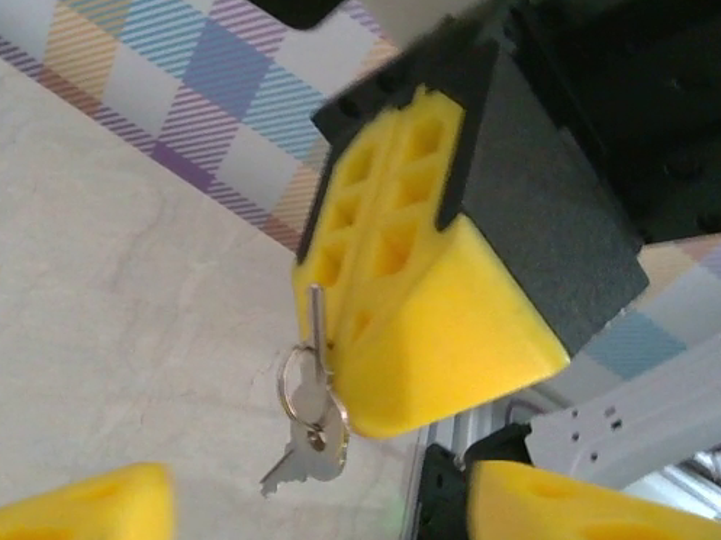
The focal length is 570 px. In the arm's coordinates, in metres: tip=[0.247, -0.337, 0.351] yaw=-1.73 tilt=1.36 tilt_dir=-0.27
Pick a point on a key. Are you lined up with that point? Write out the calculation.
Key: at (316, 321)
Spot straight below the gripper: (323, 491)
Offset right in the picture ≈ -0.008 m
Offset up in the picture ≈ 0.025 m
Picture right, in the arm's axes = (cos(yaw), sin(yaw)) = (cos(-1.73), sin(-1.73)) = (-0.159, -0.987)
Picture up, in the arm's axes = (-sin(yaw), cos(yaw)) = (0.987, -0.159)
Move = offset right × picture right + offset up × picture up = -0.008 × (-0.159, -0.987) + 0.025 × (0.987, -0.159) = (0.026, 0.004) m
New position = tip + move = (0.247, -0.337) + (0.026, 0.004) = (0.273, -0.333) m
Length of the move = √(0.026² + 0.004²) = 0.026 m
Lined up (within 0.02 m)? 0.026 ≥ 0.02, so no
